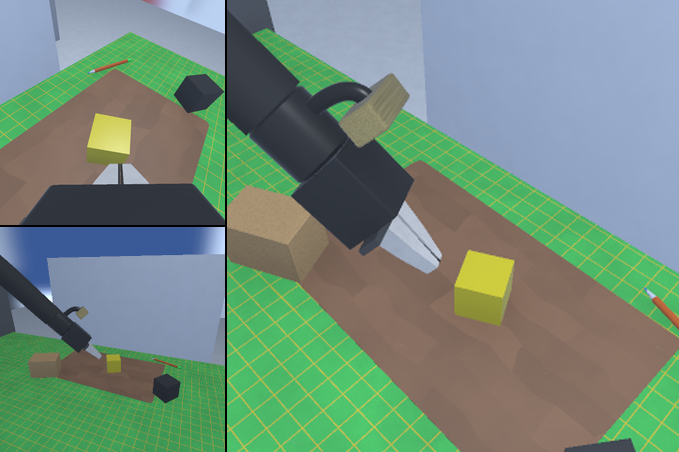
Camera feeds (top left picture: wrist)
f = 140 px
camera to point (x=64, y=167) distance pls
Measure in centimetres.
16.9
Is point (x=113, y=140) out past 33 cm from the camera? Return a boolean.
false
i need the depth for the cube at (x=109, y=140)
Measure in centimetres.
15.0
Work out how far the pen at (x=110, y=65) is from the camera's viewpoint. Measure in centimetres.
29.5
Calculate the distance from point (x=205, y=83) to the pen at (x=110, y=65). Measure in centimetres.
17.7
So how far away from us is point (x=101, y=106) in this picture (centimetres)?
23.3
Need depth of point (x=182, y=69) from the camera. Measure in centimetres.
34.3
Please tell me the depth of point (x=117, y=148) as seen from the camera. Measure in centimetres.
14.6
